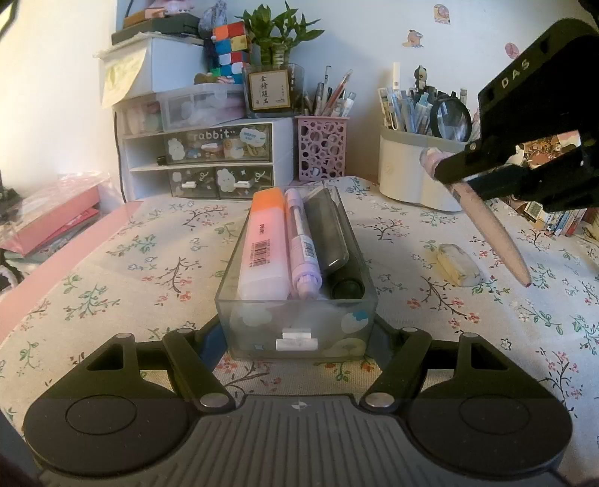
is pixel 418,141 nearer to camera compared to pixel 236,197
A. No
B. Yes
Answer: B. Yes
is pixel 198,59 nearer to camera compared to pixel 88,103
A. Yes
B. No
Answer: A. Yes
is pixel 213,233 nearer to camera compared to pixel 143,422
A. Yes
B. No
Answer: B. No
